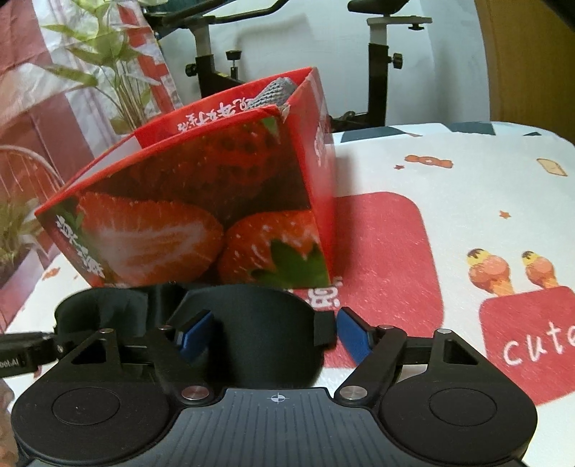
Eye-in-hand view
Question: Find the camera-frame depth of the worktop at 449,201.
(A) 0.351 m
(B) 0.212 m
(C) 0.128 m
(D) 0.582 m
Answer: B

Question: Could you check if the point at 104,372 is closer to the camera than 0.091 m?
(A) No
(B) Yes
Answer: B

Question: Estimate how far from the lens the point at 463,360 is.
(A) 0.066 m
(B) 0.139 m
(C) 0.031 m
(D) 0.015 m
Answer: A

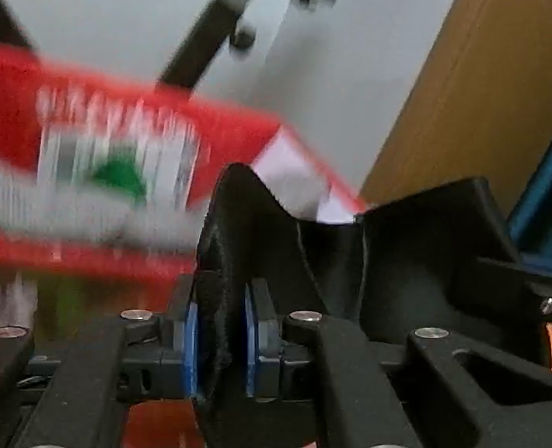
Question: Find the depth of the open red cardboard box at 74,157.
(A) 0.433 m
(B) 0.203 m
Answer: A

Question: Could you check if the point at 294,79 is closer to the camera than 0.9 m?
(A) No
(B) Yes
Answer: A

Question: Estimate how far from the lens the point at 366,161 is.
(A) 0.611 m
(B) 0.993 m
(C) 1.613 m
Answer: B

